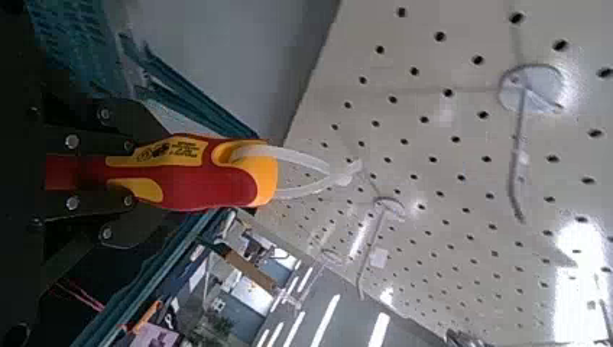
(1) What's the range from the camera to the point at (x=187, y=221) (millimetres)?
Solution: The point at (x=187, y=221) sits about 199 millimetres away.
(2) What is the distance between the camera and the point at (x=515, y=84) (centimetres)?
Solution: I'd say 20 centimetres.
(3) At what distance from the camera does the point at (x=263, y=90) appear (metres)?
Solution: Around 0.35 metres.
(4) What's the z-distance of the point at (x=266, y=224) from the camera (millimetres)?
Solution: Its depth is about 510 millimetres.
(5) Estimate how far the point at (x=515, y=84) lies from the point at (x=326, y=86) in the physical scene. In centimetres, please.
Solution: That's roughly 14 centimetres.
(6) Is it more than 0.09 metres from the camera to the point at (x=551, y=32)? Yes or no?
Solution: yes
